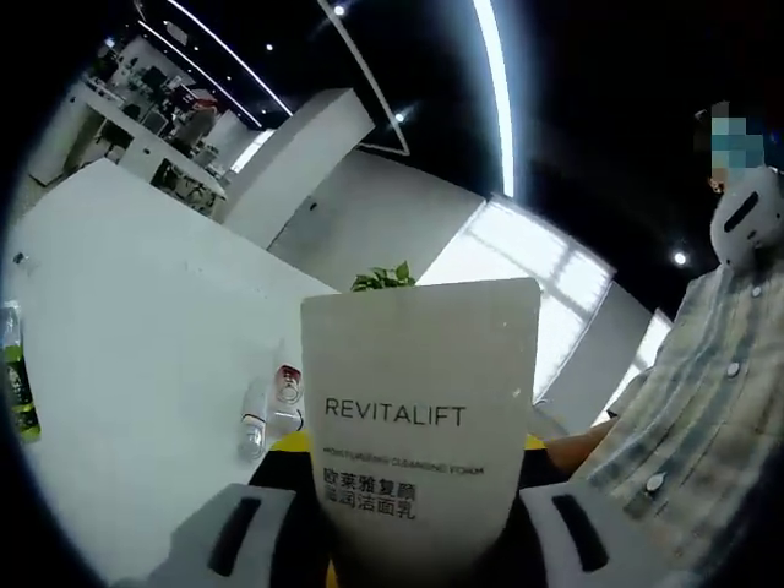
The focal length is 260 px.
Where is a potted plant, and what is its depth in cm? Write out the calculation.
Position in the image: (392, 279)
Opposite edges: (354, 279), (409, 273)
Apparent size = √((409 − 354)² + (279 − 273)²) = 55 px
Physical size ≈ 27.6 cm
Distance from the camera = focal length × physical size ÷ apparent size = 260 × 27.6 ÷ 55 = 130.5 cm
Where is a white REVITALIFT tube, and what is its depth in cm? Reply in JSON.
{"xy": [419, 417], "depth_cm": 5.8}
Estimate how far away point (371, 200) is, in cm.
323.0
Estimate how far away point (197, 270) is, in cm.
44.7
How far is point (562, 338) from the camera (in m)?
2.283
